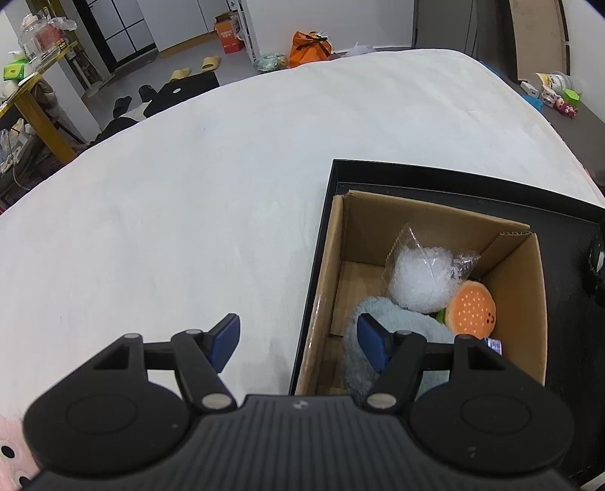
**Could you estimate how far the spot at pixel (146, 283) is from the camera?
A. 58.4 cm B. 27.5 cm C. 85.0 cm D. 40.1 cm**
B. 27.5 cm

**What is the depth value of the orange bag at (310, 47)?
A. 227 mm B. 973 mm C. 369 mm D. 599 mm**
B. 973 mm

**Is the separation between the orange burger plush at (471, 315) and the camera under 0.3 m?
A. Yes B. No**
A. Yes

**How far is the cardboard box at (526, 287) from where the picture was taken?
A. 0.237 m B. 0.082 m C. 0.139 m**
C. 0.139 m

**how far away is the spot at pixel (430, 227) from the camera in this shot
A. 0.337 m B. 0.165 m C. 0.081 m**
B. 0.165 m

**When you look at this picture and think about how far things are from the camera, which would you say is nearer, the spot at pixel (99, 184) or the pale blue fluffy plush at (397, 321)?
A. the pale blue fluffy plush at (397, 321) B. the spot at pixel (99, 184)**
A. the pale blue fluffy plush at (397, 321)

